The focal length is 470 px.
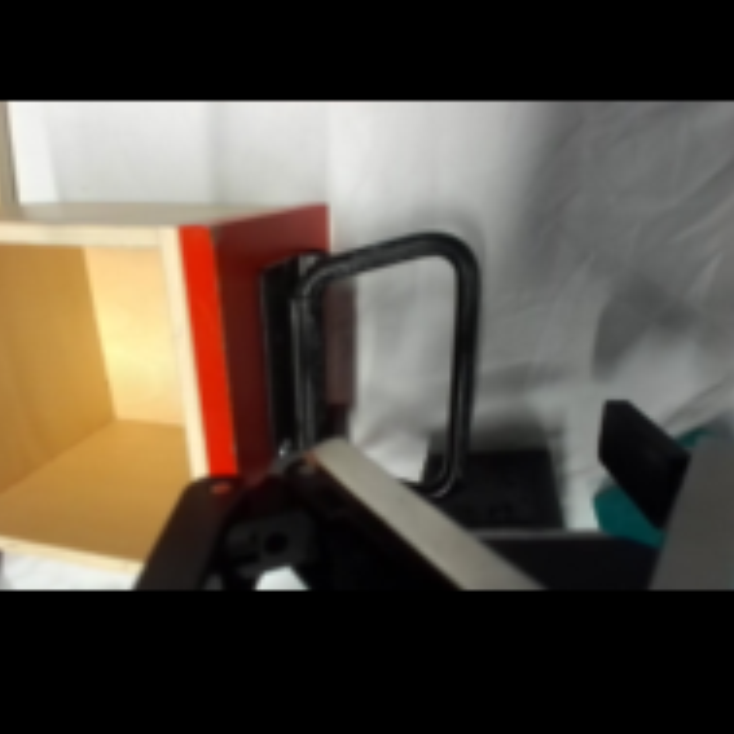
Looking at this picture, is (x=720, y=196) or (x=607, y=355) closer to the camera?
(x=720, y=196)

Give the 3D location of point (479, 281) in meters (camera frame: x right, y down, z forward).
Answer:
(0.044, -0.033, 0.179)

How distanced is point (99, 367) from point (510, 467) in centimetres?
19.9

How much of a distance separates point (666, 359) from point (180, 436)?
0.707ft

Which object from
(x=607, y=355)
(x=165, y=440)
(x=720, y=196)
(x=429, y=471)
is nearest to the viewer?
(x=720, y=196)

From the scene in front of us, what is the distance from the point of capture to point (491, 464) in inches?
7.86

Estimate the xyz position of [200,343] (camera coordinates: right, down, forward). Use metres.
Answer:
(-0.044, -0.006, 0.126)

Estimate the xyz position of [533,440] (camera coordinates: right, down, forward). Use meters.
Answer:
(0.071, 0.032, 0.199)

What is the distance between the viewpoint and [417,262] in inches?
7.31

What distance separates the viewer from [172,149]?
194mm

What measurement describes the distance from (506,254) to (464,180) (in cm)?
3.2

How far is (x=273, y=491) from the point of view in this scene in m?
0.109

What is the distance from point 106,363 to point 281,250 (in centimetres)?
13.6

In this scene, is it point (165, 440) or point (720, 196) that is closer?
point (720, 196)

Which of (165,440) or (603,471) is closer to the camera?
(603,471)

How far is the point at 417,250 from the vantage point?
6.97 inches

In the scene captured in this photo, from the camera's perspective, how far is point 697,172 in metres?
0.152

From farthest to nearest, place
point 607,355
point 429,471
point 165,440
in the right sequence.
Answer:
point 165,440
point 429,471
point 607,355

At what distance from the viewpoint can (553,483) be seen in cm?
18.3

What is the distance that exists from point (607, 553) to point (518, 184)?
0.433 ft

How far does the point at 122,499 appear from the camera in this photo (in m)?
0.194

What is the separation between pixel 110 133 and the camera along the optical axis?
0.198 meters

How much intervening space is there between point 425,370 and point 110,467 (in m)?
0.144
